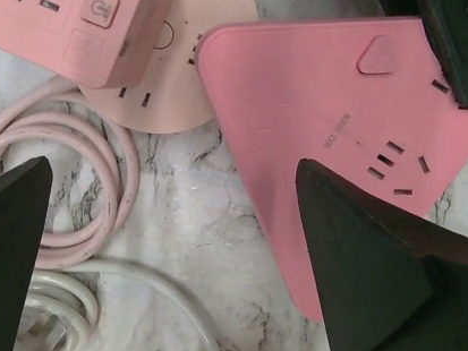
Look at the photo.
To bring the round peach socket disc horizontally closer to the pink power strip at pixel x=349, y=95, is moving it leftward in the image the wrong way?
yes

After spinning the image half a turn, is the pink power strip on the right-hand side?
no

